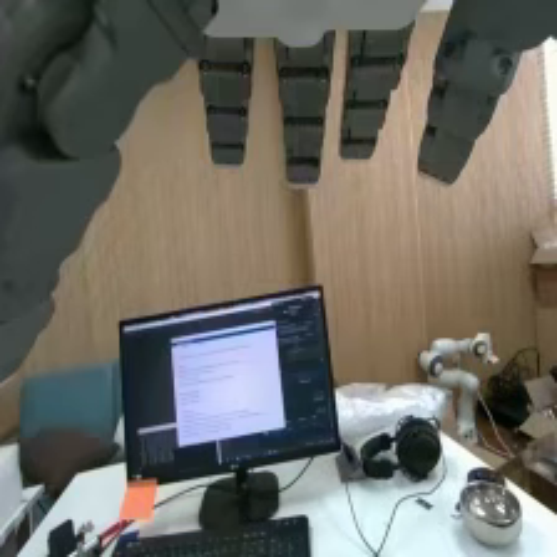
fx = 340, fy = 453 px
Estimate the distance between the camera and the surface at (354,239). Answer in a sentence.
The surface at (354,239) sits about 2.56 meters away.
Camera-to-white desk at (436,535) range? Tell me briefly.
Somewhere near 0.70 meters.
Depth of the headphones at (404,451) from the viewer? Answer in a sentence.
That's 0.88 meters.
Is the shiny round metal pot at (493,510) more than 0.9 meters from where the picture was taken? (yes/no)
No.
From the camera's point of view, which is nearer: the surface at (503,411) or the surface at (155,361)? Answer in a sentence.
That would be the surface at (155,361).
